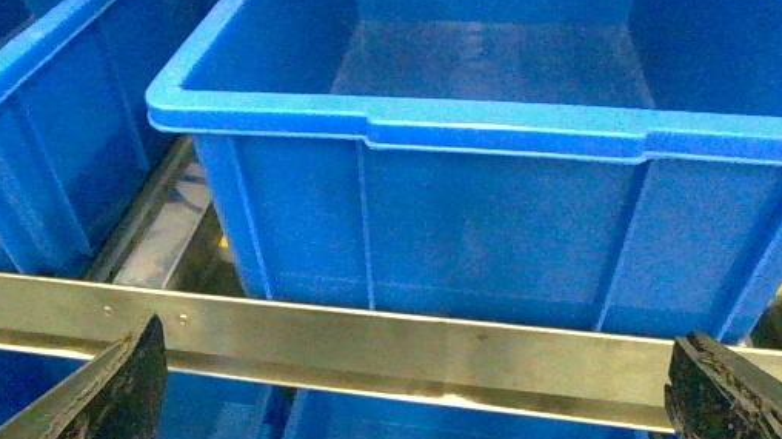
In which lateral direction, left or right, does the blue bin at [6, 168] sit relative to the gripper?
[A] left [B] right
[A] left
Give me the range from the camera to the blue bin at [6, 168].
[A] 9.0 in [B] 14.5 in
[B] 14.5 in
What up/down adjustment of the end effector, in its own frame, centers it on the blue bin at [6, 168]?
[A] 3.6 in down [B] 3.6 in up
[A] 3.6 in down
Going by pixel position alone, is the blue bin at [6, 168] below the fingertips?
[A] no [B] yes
[A] no
